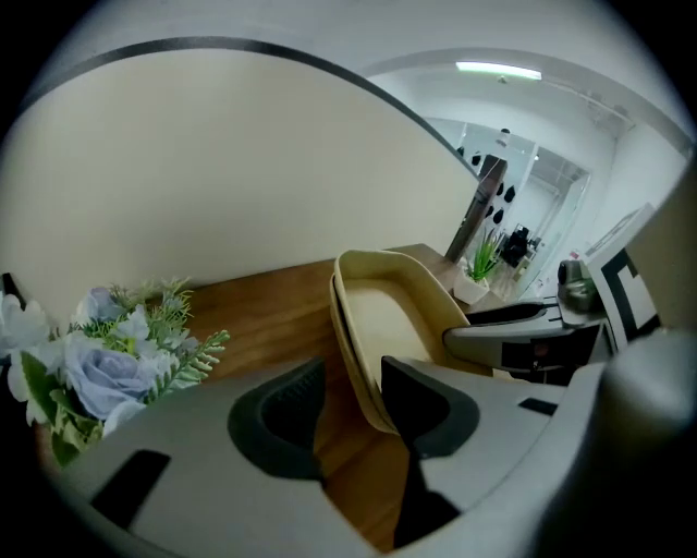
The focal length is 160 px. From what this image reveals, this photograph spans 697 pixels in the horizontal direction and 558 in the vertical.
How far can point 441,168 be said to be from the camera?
1.003ft

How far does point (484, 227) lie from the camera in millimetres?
2250

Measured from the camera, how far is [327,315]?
181mm

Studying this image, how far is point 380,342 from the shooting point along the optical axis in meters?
0.137

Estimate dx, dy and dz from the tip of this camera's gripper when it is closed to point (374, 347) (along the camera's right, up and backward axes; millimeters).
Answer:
(12, -7, -24)

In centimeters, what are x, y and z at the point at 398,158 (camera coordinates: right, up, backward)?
(7.7, 19.3, -22.9)

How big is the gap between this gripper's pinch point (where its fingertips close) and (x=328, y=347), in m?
0.053

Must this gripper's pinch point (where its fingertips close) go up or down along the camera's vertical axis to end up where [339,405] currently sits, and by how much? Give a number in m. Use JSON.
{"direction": "down", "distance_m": 0.049}

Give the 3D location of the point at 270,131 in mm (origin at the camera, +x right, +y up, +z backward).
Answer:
(-79, 144, -121)

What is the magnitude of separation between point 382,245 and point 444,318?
21.9cm

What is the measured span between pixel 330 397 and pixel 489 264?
0.987ft

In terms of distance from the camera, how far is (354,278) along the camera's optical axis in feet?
0.525

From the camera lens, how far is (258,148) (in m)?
0.126

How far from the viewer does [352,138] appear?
0.565 feet

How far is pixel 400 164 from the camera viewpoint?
0.781 feet

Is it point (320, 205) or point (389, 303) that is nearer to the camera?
point (389, 303)

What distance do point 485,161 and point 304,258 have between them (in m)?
1.321

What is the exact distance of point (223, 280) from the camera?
18.0 centimetres

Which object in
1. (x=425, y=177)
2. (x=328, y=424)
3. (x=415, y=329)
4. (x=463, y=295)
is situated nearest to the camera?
(x=328, y=424)

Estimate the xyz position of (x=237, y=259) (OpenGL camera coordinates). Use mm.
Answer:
(-139, 21, -180)

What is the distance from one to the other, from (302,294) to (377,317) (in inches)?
3.85

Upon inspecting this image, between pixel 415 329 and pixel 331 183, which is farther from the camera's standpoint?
pixel 331 183

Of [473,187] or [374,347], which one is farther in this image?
[473,187]

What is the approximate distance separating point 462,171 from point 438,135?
0.184 meters

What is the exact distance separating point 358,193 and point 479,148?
11.119 ft

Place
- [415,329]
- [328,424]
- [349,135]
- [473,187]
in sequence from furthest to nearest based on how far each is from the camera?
1. [473,187]
2. [349,135]
3. [415,329]
4. [328,424]

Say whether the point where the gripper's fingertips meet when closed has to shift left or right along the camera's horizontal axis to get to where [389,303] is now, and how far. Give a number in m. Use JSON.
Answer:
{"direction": "right", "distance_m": 0.030}
